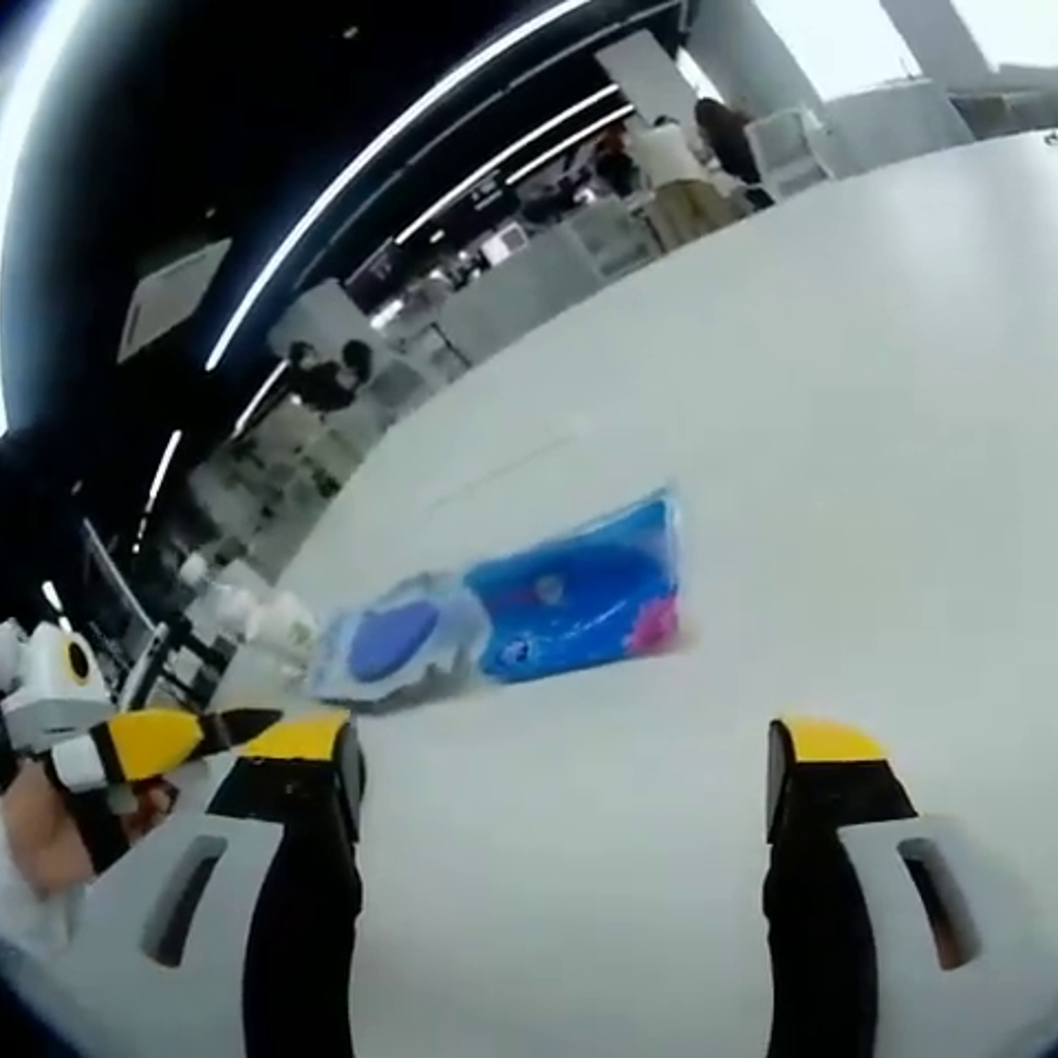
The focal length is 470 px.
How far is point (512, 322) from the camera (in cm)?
117.7
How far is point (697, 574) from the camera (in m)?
0.230
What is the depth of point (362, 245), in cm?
399.9
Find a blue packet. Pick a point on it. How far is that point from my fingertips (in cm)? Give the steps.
Where the fingertips would meet: at (592, 704), depth: about 12.8 cm
Blue packet: at (583, 600), depth: about 25.7 cm
Ahead = object depth - fingertip depth = 25.7 - 12.8 = 12.9 cm
Right of the fingertips: about 0.5 cm
Down from the fingertips: about -0.7 cm
Total distance = sqrt(ahead^2 + right^2 + down^2) = sqrt(12.9^2 + 0.5^2 + (-0.7)^2) = 12.9 cm
